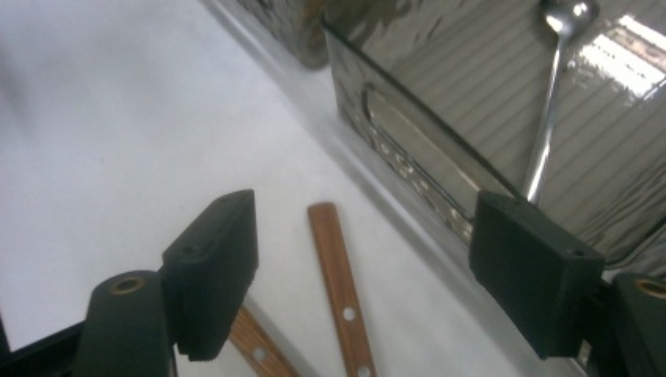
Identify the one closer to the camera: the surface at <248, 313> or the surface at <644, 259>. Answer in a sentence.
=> Checking the surface at <248, 313> against the surface at <644, 259>, the one with less depth is the surface at <644, 259>.
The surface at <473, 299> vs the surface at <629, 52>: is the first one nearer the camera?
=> yep
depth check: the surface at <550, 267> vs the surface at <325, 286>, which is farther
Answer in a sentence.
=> In terms of distance to the camera, between the surface at <550, 267> and the surface at <325, 286> the larger belongs to the surface at <325, 286>.
